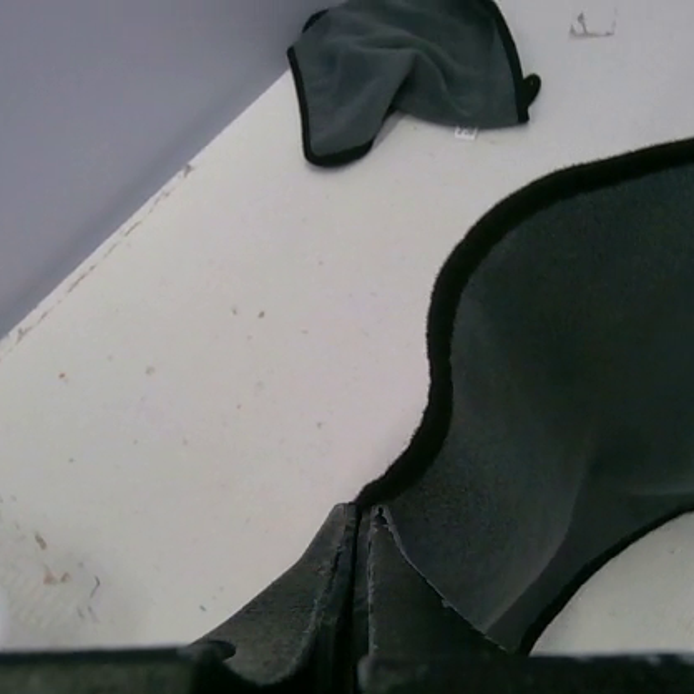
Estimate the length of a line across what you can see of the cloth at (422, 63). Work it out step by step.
Physical size: about 22.6 cm
Edges: (297, 93), (514, 43)
Apparent size = sqrt((514 - 297)^2 + (93 - 43)^2) = 223 px
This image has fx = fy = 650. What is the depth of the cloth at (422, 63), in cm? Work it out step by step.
Distance = focal length * physical size / apparent size = 650 * 22.6 / 223 = 65.9 cm
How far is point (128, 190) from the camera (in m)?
0.67
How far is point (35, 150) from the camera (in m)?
0.58
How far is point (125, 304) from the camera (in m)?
0.60
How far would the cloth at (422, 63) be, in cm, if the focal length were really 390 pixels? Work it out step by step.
Distance = focal length * physical size / apparent size = 390 * 22.6 / 223 = 39.5 cm
